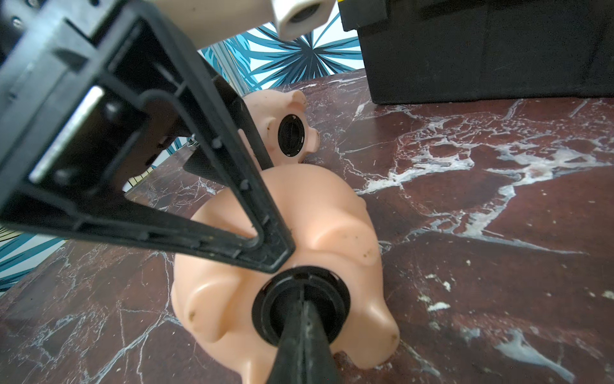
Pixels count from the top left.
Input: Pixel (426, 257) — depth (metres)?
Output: I'd estimate 0.154 metres.
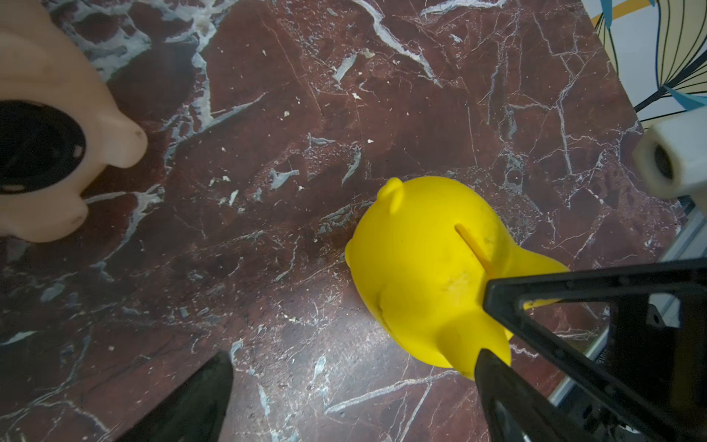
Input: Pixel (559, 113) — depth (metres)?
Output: I'd estimate 0.298 metres.
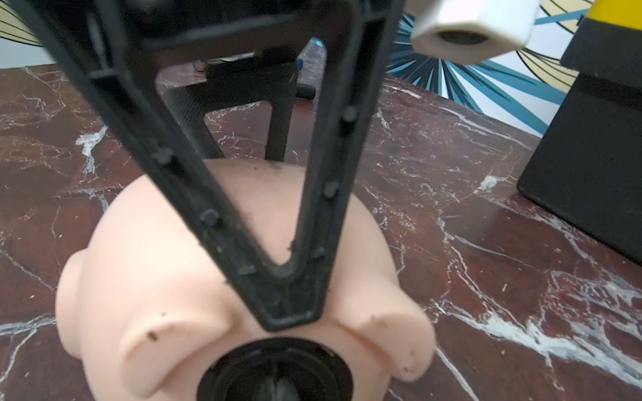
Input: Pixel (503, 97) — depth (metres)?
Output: I'd estimate 0.495 metres.
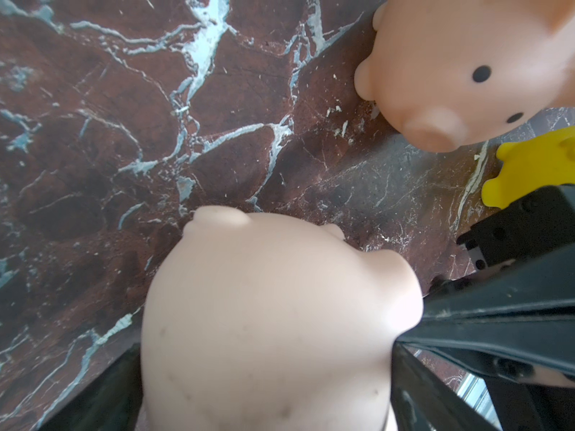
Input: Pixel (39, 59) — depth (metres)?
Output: I'd estimate 0.102 metres.
